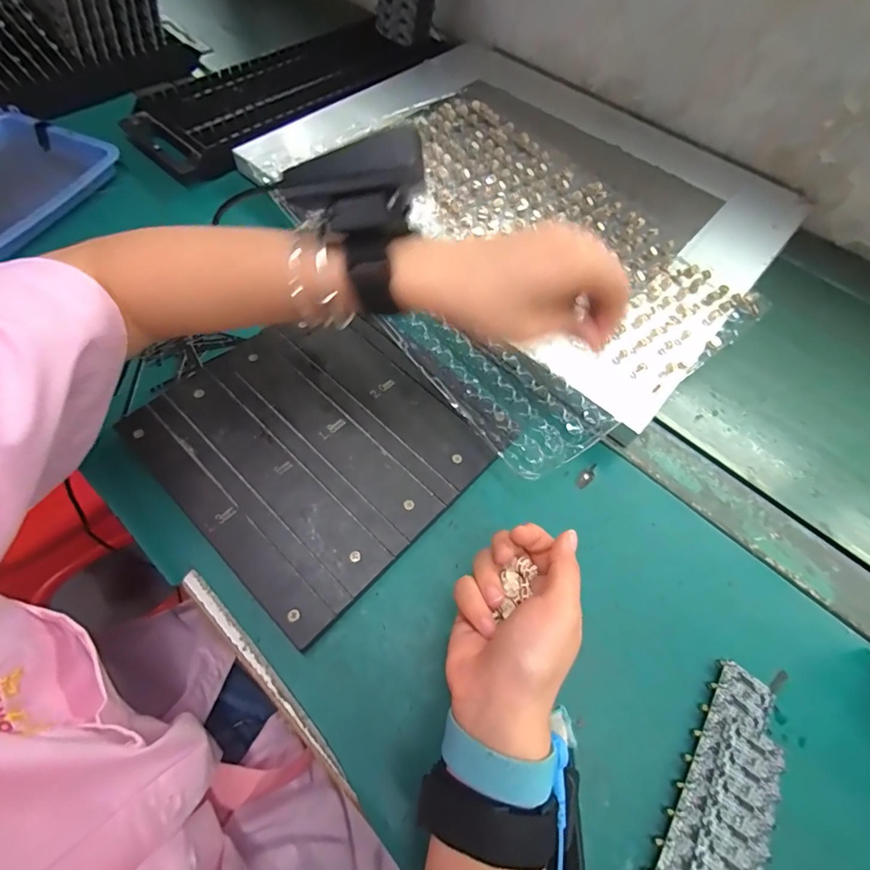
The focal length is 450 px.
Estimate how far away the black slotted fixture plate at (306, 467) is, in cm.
35.4
